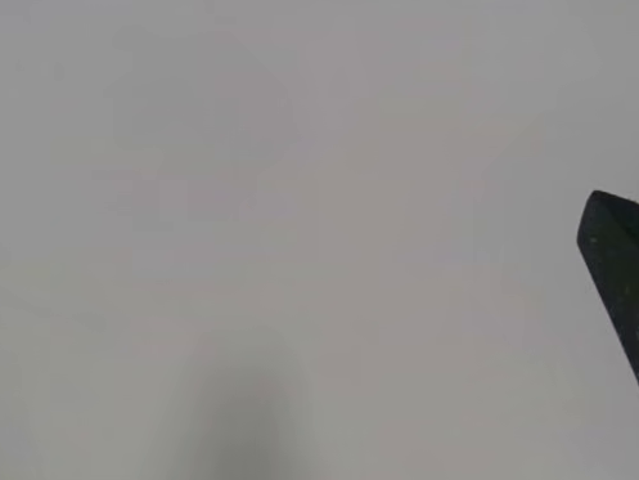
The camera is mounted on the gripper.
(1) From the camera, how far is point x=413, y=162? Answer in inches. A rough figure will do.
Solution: Its depth is about 11 inches.
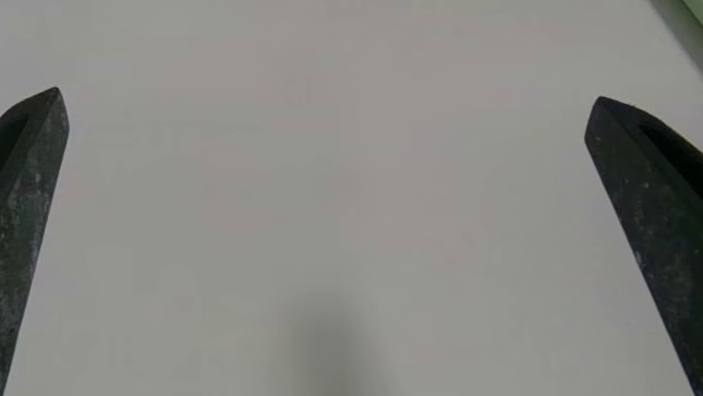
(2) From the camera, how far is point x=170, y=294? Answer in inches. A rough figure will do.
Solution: Its depth is about 8 inches.
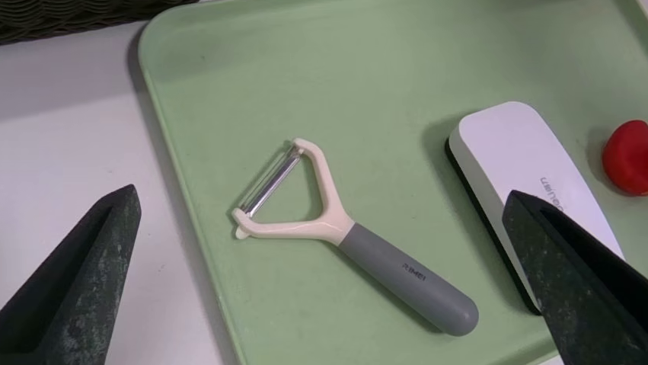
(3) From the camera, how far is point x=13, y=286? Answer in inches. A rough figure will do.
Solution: Its depth is about 9 inches.
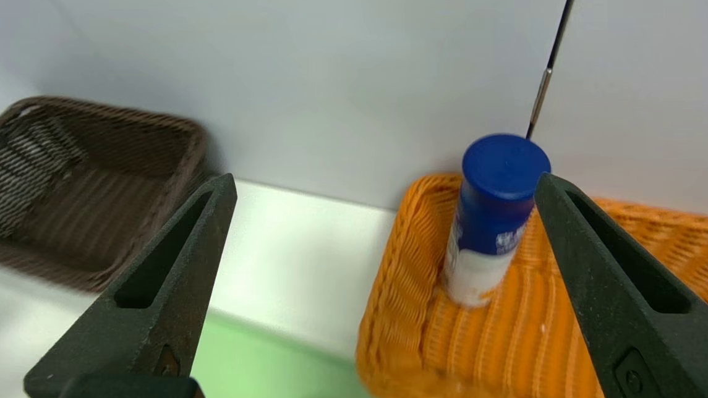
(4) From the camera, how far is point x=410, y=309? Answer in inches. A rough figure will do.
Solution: Its depth is about 14 inches.
